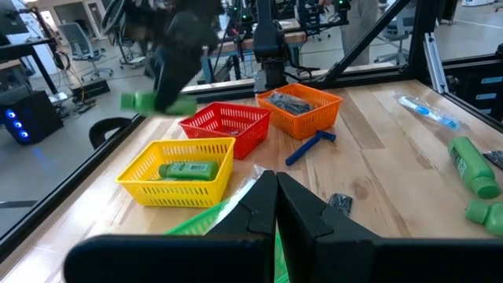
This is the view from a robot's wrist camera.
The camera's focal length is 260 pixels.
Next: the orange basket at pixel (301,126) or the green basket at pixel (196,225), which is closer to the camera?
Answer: the green basket
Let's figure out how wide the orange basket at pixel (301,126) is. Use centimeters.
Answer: roughly 17.0 centimeters
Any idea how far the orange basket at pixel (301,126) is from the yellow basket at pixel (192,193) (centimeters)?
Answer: roughly 22.9 centimeters
